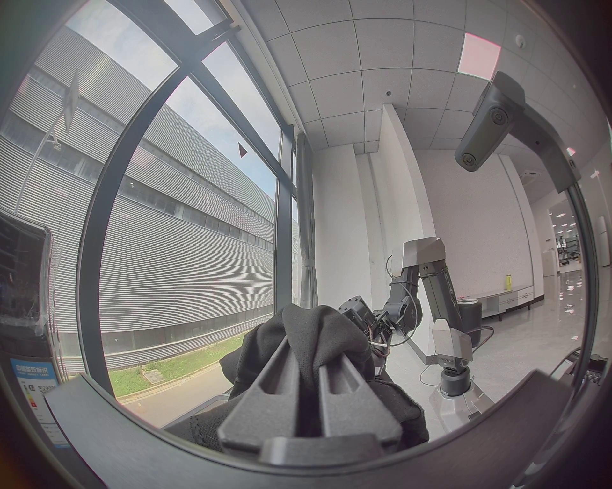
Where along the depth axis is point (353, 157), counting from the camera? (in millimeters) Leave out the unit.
2280
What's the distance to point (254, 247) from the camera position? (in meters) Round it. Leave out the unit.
1.33
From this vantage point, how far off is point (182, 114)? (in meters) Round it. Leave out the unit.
0.62
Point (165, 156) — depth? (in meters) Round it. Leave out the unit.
0.57
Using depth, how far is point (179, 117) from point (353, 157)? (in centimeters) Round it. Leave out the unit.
228
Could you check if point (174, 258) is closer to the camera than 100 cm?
Yes
